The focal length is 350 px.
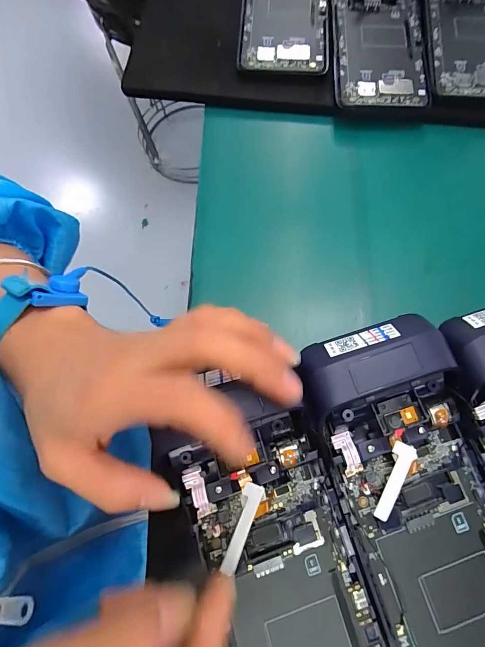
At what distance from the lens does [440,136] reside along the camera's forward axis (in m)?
0.29

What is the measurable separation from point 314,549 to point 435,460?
83 mm

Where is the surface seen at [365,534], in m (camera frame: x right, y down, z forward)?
(0.070, 0.115, 0.182)

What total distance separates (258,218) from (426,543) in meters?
0.37

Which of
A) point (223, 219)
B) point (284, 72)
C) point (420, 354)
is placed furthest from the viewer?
point (223, 219)

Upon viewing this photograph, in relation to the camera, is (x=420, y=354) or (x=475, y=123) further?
(x=475, y=123)

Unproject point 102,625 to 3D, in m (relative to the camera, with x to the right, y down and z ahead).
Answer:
(-0.054, 0.123, 0.151)

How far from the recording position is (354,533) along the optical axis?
183 mm

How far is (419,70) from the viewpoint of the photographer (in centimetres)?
27.7

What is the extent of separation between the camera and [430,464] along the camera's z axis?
186 mm

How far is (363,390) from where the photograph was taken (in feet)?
0.55

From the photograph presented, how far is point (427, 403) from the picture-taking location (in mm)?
179

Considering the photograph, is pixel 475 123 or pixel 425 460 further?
pixel 475 123

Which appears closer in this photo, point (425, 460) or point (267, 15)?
point (425, 460)

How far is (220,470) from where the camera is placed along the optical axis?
172 mm

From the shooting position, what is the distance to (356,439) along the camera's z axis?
185mm

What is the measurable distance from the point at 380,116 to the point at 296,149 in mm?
85

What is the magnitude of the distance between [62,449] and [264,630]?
0.443 feet

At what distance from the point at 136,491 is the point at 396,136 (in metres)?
0.34

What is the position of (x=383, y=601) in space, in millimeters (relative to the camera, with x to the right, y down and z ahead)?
(76, 144, 172)

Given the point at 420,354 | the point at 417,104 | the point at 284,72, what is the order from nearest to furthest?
the point at 420,354 → the point at 417,104 → the point at 284,72

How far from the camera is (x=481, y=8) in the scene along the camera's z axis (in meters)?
0.28

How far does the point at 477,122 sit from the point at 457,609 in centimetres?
35.0
